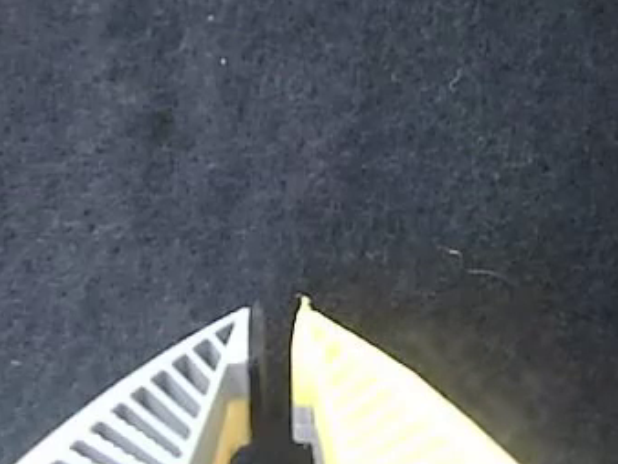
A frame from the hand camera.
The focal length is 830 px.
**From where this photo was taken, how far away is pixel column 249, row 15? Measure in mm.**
The depth is 141 millimeters.

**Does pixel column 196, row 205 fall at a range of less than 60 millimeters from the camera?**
No

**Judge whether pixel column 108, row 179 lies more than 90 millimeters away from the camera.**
Yes

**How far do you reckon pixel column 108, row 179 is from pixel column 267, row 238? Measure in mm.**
I get 29 millimeters.

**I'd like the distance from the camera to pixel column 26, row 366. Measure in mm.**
I'd say 138 millimeters.

